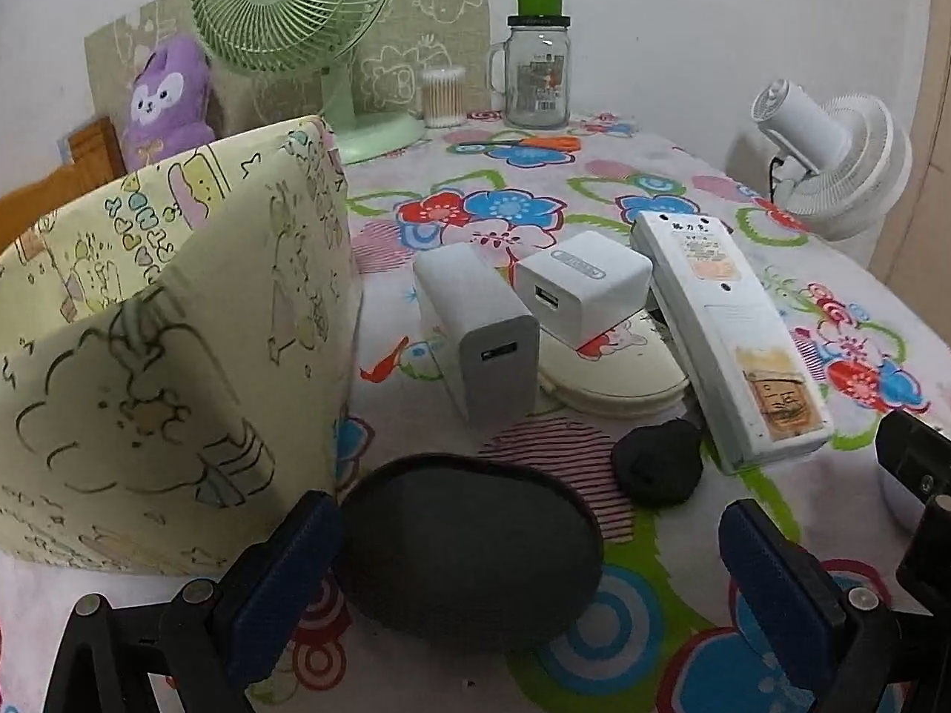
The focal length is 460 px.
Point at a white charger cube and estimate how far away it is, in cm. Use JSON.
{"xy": [583, 285], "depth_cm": 17.0}
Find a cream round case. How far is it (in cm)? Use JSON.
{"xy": [613, 367], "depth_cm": 17.5}
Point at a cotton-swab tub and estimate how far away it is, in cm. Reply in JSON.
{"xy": [444, 96], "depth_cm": 48.0}
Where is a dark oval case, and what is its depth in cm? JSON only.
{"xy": [468, 552], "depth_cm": 11.2}
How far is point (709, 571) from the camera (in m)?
0.12
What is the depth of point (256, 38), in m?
0.28
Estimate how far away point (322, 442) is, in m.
0.13
